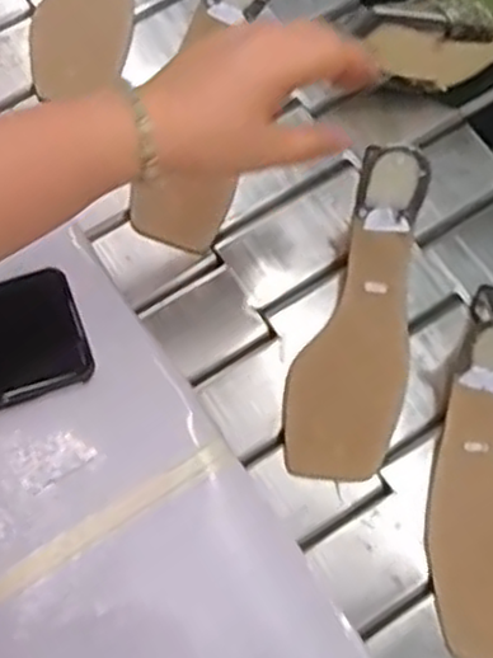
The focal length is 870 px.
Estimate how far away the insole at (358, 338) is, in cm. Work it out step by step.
Edges: (405, 144), (321, 479)
True size ≈ 23.2 cm
Size in pixels = √((405 - 321)² + (479 - 144)²) = 345 px
Depth = focal length × true size / size in pixels = 870 × 23.2 / 345 = 58.5 cm
